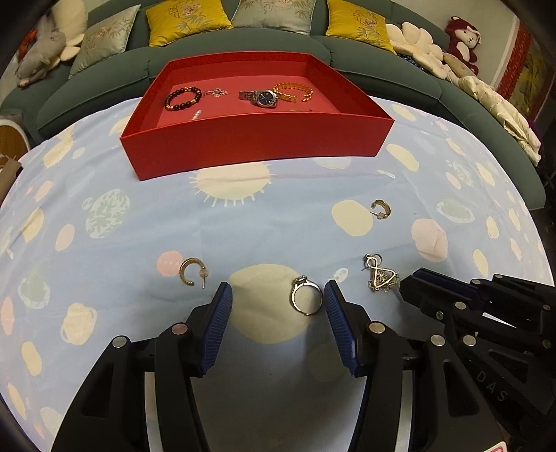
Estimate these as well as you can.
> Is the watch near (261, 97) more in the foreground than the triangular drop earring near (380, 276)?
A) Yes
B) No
B) No
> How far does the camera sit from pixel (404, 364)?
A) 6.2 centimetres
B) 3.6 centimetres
A) 6.2 centimetres
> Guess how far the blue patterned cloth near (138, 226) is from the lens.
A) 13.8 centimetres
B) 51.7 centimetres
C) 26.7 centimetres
A) 13.8 centimetres
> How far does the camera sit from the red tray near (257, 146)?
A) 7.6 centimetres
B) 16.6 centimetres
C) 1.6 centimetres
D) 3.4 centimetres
B) 16.6 centimetres
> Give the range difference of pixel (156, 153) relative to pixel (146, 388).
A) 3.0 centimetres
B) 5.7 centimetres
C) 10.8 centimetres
B) 5.7 centimetres
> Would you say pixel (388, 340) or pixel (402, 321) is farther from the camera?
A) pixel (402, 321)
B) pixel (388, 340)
A) pixel (402, 321)
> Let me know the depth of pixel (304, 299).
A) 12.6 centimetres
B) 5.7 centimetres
A) 12.6 centimetres
